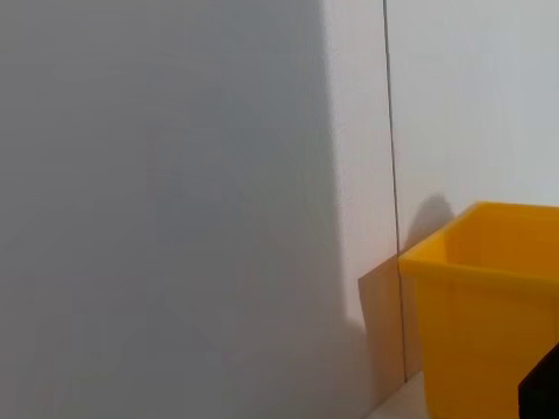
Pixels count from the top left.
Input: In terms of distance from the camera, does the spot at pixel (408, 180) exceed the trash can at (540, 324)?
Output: Yes
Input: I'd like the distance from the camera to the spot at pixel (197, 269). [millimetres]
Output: 373 mm
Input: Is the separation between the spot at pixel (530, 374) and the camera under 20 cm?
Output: No
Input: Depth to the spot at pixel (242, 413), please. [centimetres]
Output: 41 cm
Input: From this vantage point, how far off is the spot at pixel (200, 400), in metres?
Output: 0.39 m
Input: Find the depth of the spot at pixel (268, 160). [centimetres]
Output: 41 cm
